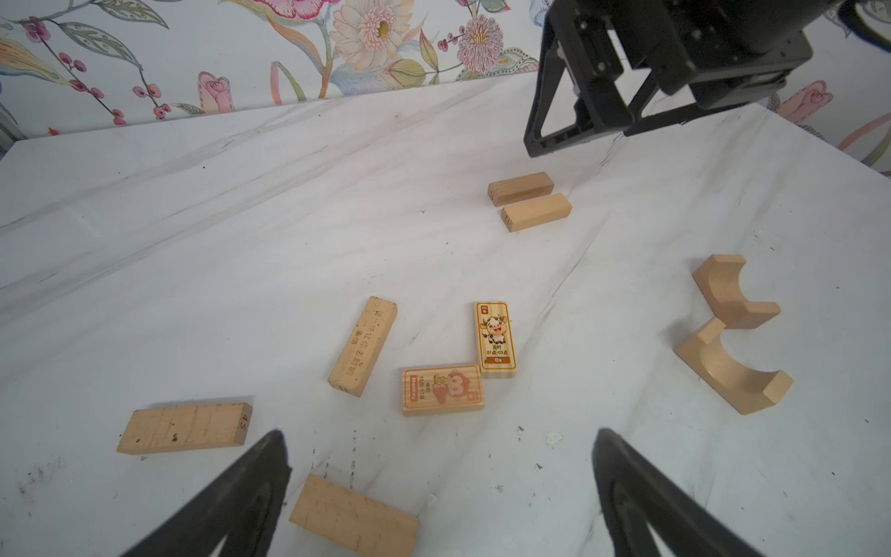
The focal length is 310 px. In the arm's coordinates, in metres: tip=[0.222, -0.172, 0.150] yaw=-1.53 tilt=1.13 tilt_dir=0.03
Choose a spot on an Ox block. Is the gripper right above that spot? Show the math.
Ox block: at (497, 340)
Going straight down, the gripper lands at: (432, 497)
Error right in the picture ≈ 0.053 m
Error up in the picture ≈ 0.099 m
Picture right, in the arm's axes = (cos(yaw), sin(yaw)) = (cos(-1.53), sin(-1.53)) = (0.041, -0.999)
Picture up, in the arm's axes = (-sin(yaw), cos(yaw)) = (0.999, 0.041)
Move = error right * picture right + error up * picture up = 0.053 * (0.041, -0.999) + 0.099 * (0.999, 0.041) = (0.101, -0.049) m
Goal = tip + move = (0.222, -0.172) + (0.101, -0.049) = (0.323, -0.221) m
Length of the move = sqrt(0.101^2 + (-0.049)^2) = 0.112 m
Lined up (within 0.02 m)? 0.112 >= 0.02, so no
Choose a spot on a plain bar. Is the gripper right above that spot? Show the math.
Plain bar: at (354, 521)
Going straight down, the gripper lands at: (432, 497)
Error right in the picture ≈ -0.047 m
Error up in the picture ≈ -0.012 m
Picture right, in the arm's axes = (cos(yaw), sin(yaw)) = (cos(-1.53), sin(-1.53)) = (0.041, -0.999)
Picture up, in the arm's axes = (-sin(yaw), cos(yaw)) = (0.999, 0.041)
Move = error right * picture right + error up * picture up = -0.047 * (0.041, -0.999) + (-0.012) * (0.999, 0.041) = (-0.014, 0.046) m
Goal = tip + move = (0.222, -0.172) + (-0.014, 0.046) = (0.208, -0.126) m
Length of the move = sqrt((-0.014)^2 + 0.046^2) = 0.048 m
Lined up (within 0.02 m)? 0.048 >= 0.02, so no
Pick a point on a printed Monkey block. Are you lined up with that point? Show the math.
Printed Monkey block: at (442, 389)
Going straight down, the gripper lands at: (432, 497)
Error right in the picture ≈ 0.008 m
Error up in the picture ≈ 0.062 m
Picture right, in the arm's axes = (cos(yaw), sin(yaw)) = (cos(-1.53), sin(-1.53)) = (0.041, -0.999)
Picture up, in the arm's axes = (-sin(yaw), cos(yaw)) = (0.999, 0.041)
Move = error right * picture right + error up * picture up = 0.008 * (0.041, -0.999) + 0.062 * (0.999, 0.041) = (0.062, -0.005) m
Goal = tip + move = (0.222, -0.172) + (0.062, -0.005) = (0.284, -0.177) m
Length of the move = sqrt(0.062^2 + (-0.005)^2) = 0.062 m
Lined up (within 0.02 m)? 0.062 >= 0.02, so no
